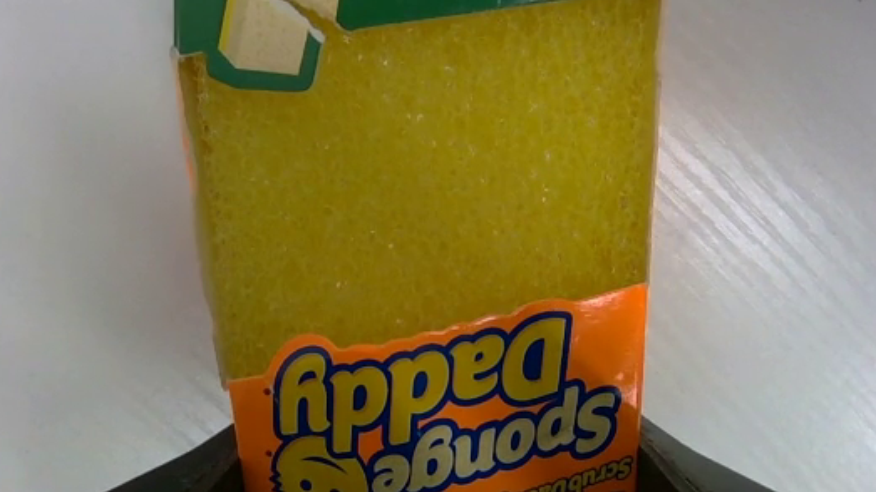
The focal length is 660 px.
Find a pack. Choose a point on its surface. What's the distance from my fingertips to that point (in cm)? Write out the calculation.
Where the fingertips would meet: pixel (443, 416), depth: about 14.9 cm
Pack: pixel (431, 265), depth: about 9.5 cm
Forward = object depth - fingertip depth = 9.5 - 14.9 = -5.4 cm
Right of the fingertips: about -0.2 cm
Down from the fingertips: about -2.9 cm
Straight-line distance = sqrt(forward^2 + right^2 + down^2) = sqrt((-5.4)^2 + (-0.2)^2 + (-2.9)^2) = 6.1 cm
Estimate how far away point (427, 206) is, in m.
0.093
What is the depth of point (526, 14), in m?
0.089
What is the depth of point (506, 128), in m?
0.092
